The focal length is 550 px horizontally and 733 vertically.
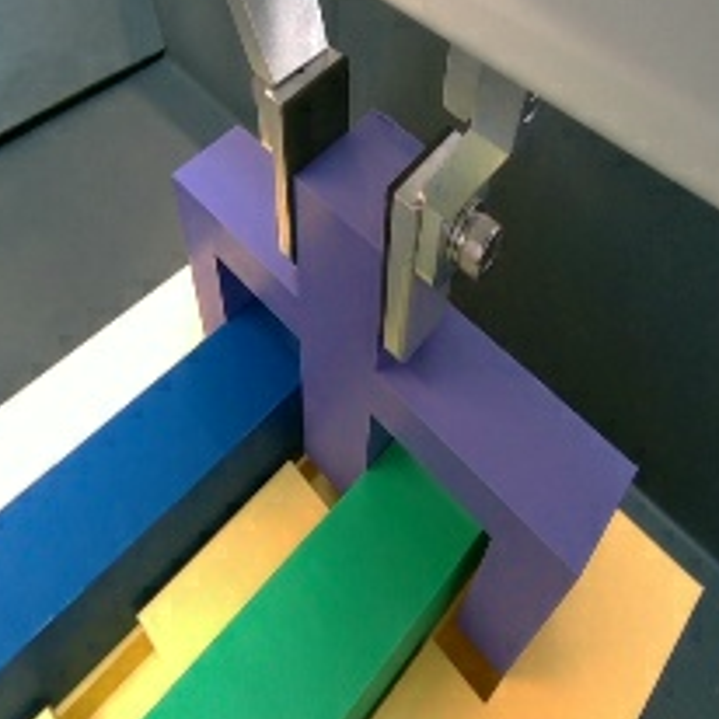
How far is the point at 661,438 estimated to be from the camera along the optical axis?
0.864 feet

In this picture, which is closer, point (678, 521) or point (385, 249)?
point (385, 249)

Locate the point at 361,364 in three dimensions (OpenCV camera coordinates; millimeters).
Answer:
(0, 1, 155)

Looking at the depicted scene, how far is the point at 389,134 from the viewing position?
147 mm

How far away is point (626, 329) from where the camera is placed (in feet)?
0.864

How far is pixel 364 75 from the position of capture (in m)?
0.329

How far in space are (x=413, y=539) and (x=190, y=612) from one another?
0.078 m

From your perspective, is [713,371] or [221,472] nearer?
[221,472]

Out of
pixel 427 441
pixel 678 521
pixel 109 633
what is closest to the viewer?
pixel 427 441

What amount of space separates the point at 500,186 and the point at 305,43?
6.94 inches

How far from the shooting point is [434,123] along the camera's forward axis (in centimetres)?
30.6

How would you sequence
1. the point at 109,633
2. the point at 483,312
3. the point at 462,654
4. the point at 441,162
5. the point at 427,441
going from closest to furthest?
1. the point at 441,162
2. the point at 427,441
3. the point at 109,633
4. the point at 462,654
5. the point at 483,312

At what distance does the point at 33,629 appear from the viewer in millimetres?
147

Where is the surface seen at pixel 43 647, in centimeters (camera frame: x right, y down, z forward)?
(-9.3, 6.4, 15.2)

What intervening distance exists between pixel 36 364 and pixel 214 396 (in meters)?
0.168

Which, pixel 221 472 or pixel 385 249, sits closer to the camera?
pixel 385 249

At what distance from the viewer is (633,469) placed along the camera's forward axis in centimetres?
13.8

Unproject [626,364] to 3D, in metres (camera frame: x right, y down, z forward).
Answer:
(0.128, 0.002, 0.267)

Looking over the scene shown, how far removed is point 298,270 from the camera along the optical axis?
0.516ft

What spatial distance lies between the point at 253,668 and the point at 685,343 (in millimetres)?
212

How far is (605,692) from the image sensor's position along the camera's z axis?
17.6 cm

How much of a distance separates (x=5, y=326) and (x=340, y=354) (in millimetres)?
252

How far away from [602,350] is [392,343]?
0.174 m
